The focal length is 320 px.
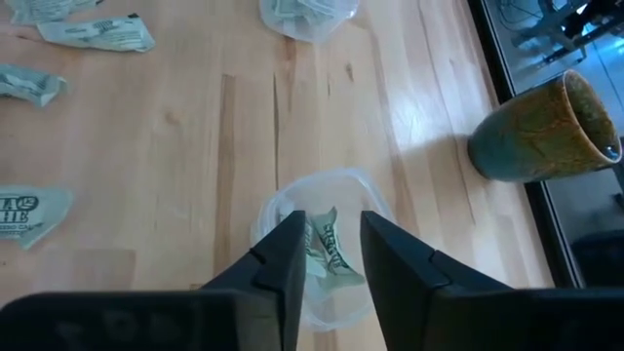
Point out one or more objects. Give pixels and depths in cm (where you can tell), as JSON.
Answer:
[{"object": "cup", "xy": [322, 210]}, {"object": "packet", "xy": [330, 252], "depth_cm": 21.7}]

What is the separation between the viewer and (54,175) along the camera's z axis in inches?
6.65

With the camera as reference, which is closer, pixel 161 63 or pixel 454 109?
pixel 161 63

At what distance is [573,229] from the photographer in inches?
81.13

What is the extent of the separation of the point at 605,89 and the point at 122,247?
393.3cm

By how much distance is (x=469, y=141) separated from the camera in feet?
1.231

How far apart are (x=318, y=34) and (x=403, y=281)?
10.65 inches

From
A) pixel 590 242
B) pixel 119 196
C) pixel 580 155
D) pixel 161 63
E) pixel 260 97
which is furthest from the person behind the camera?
pixel 590 242

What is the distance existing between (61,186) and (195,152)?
7.4 centimetres

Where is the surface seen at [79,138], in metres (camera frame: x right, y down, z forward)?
(-0.132, -0.020, 0.181)

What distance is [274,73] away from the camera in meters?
0.270

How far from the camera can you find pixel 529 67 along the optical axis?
2.881 meters

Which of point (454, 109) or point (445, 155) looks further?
point (454, 109)

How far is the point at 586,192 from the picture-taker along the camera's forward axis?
2.363 m

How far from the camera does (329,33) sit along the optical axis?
0.961 ft

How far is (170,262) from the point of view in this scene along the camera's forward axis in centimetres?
18.2

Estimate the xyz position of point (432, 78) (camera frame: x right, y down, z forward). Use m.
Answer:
(0.151, -0.118, 0.392)

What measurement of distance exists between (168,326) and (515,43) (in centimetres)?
368.3
